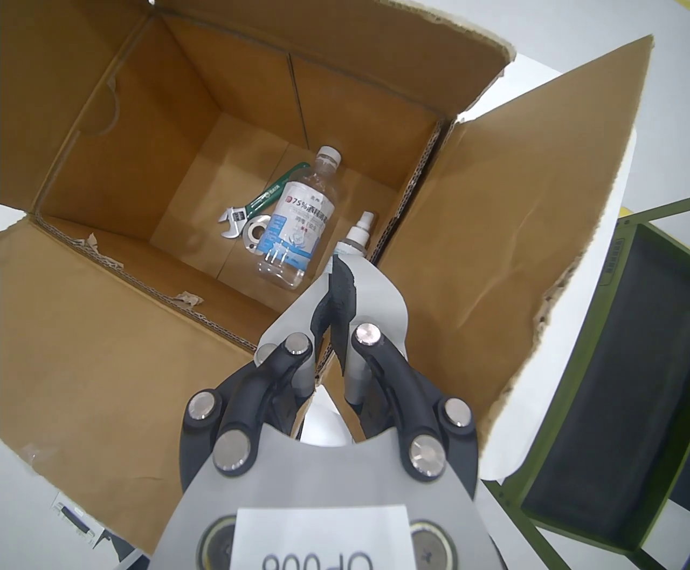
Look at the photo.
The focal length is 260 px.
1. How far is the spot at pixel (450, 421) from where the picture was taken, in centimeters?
7 cm
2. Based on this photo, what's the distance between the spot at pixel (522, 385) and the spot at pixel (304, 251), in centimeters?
36 cm
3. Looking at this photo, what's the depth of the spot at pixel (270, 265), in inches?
12 in
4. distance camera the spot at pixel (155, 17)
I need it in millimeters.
209 mm
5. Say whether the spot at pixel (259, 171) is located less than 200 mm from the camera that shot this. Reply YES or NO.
NO
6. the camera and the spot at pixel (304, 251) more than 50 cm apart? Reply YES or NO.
NO
